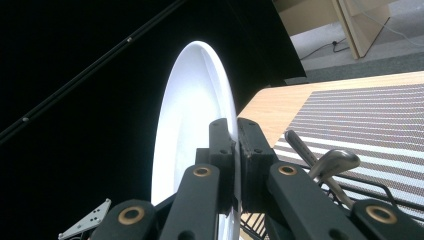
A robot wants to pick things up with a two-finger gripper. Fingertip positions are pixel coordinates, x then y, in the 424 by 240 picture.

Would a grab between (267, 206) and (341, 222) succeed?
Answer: No

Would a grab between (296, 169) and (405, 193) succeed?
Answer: Yes

